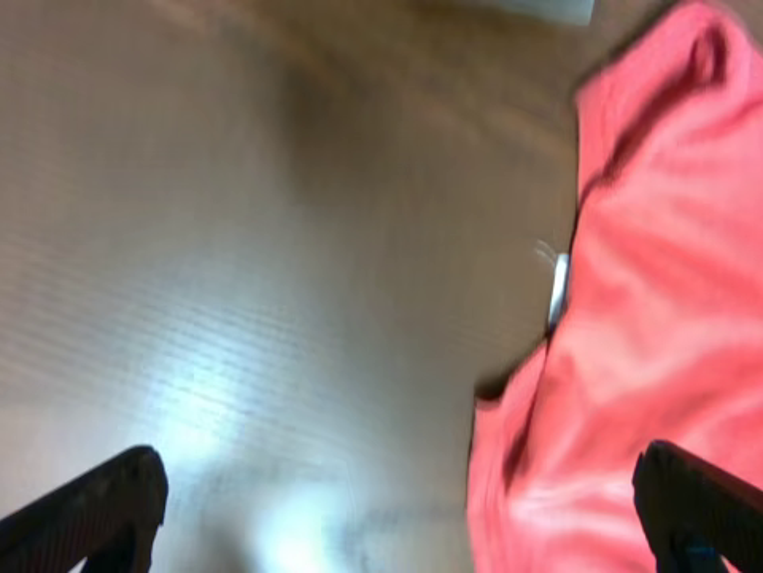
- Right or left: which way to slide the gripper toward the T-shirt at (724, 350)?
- Right
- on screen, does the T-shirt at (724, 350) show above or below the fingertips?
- Above
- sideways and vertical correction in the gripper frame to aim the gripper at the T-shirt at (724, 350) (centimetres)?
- 18.5 centimetres right, then 9.0 centimetres down
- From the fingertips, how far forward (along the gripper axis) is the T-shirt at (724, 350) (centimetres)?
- 17.7 centimetres
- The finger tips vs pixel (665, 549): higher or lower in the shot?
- Higher
